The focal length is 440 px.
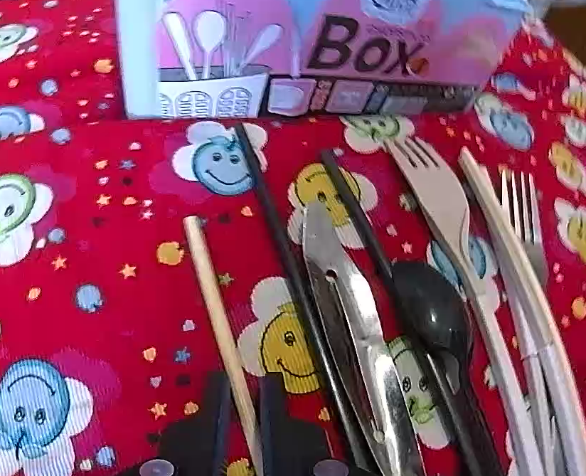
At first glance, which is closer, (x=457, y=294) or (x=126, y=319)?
(x=126, y=319)

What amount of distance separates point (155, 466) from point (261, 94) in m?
0.144

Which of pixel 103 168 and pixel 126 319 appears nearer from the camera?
pixel 126 319

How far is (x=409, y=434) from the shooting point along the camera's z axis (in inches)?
4.83

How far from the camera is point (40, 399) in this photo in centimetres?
10.6

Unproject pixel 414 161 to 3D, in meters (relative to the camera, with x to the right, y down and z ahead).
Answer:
(0.051, -0.032, 0.178)

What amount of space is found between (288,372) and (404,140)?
0.118 meters

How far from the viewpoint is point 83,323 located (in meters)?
0.121

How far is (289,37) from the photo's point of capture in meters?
0.152

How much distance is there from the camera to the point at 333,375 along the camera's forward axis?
128mm

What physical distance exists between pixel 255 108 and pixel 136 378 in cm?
11.8

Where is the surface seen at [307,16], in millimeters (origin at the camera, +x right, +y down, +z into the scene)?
(7, -81, 146)

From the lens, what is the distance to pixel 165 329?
4.99 inches

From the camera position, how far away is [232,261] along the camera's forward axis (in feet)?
0.472

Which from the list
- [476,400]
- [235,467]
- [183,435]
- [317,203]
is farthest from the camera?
[317,203]

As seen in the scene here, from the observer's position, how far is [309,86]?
177mm

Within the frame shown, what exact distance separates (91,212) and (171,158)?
0.037m

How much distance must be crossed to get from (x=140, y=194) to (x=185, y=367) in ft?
0.209

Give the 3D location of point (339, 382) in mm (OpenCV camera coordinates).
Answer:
(15, 43, 127)

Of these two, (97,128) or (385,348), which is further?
(97,128)

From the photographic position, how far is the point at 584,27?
94.6 cm

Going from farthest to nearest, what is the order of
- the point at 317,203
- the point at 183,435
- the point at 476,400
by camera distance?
the point at 317,203
the point at 476,400
the point at 183,435
